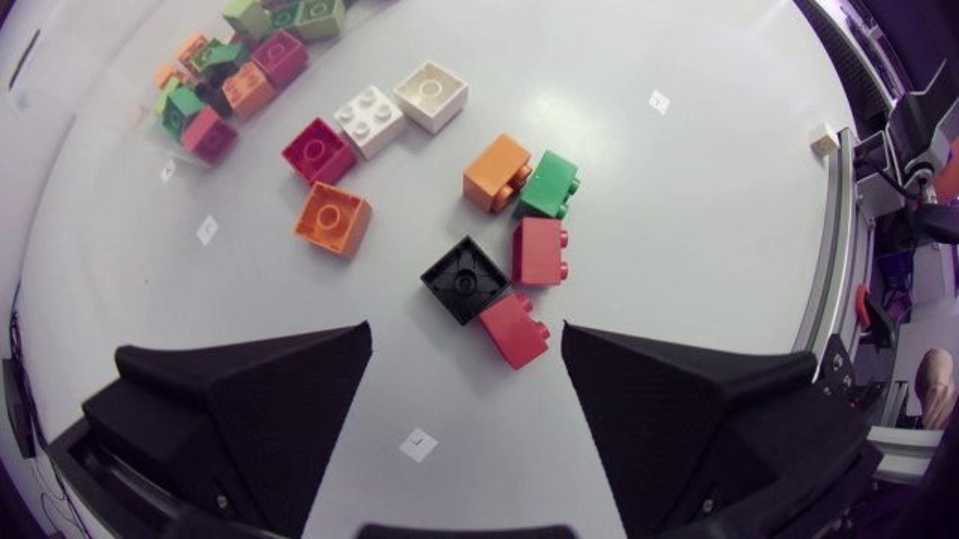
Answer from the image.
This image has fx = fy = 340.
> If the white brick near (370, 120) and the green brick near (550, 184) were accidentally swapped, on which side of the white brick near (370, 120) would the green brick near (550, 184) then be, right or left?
Left
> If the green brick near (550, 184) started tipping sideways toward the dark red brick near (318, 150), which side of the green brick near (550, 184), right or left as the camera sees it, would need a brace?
Left
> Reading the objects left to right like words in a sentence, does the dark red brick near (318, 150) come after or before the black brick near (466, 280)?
Before
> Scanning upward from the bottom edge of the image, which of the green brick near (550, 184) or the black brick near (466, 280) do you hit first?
The black brick
